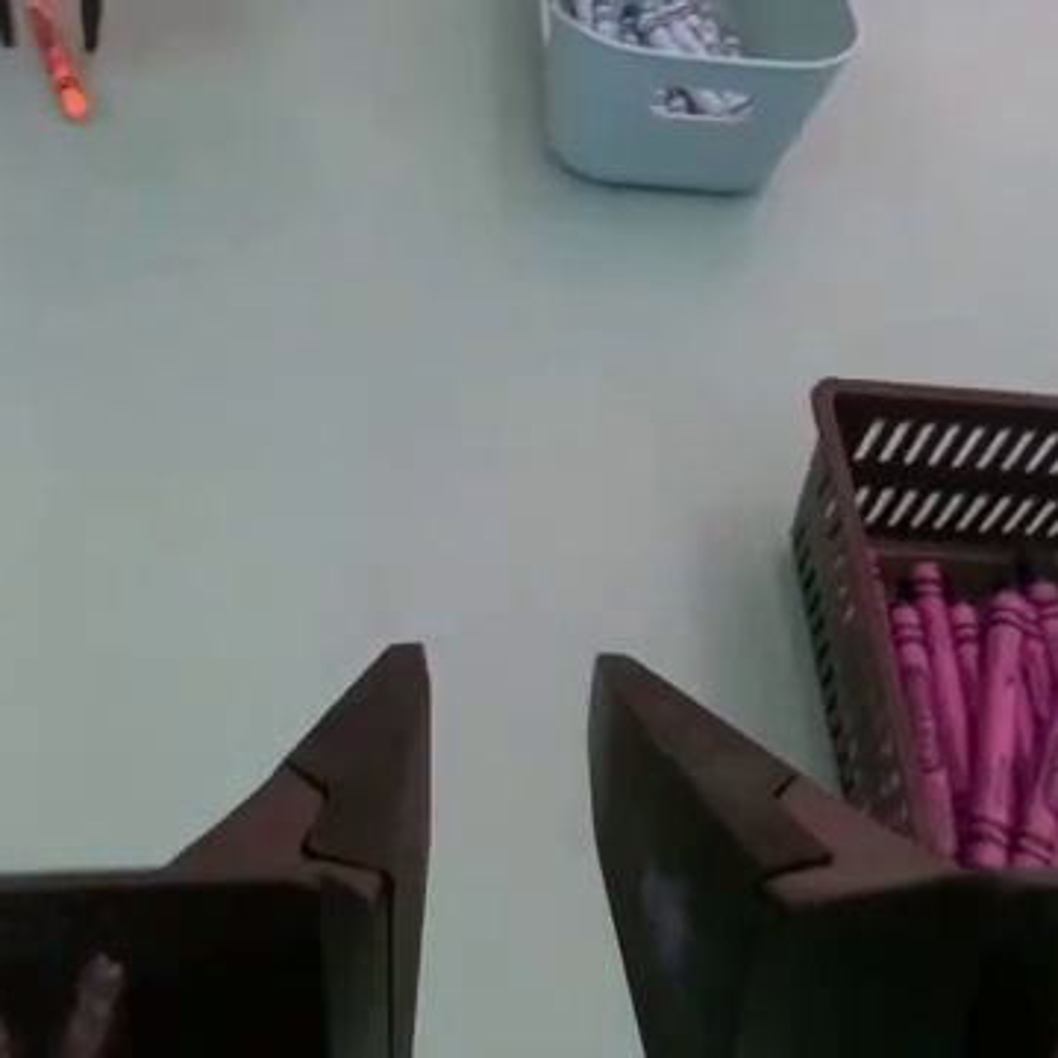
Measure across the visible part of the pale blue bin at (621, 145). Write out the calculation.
Real size ≈ 9.3 cm
Edge pixels: (545, 96), (821, 96)
Size in pixels = 821 - 545 = 276 px
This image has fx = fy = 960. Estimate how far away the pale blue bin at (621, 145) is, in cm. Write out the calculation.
Distance from the camera = focal length * real size / size in pixels = 960 * 9.3 / 276 = 32.3 cm
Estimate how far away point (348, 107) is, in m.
0.365
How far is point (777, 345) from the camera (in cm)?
32.1
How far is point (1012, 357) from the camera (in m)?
0.327
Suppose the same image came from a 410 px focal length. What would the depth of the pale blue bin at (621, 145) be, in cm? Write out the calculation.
Distance from the camera = focal length * real size / size in pixels = 410 * 9.3 / 276 = 13.8 cm
